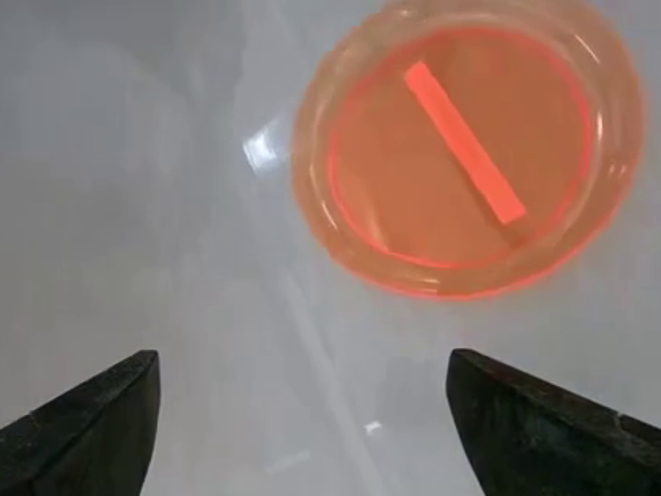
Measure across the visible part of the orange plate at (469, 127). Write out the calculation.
True span ~ 15.7 cm
Opposite edges: (293, 149), (639, 149)
Apparent span = 639 - 293 = 346 px
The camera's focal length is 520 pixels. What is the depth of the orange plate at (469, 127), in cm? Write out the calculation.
Depth = focal length * true span / apparent span = 520 * 15.7 / 346 = 23.6 cm
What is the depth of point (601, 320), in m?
0.222
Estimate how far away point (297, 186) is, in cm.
27.7
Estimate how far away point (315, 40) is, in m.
0.291
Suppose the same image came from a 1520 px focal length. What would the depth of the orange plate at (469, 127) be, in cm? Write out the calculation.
Depth = focal length * true span / apparent span = 1520 * 15.7 / 346 = 69.0 cm
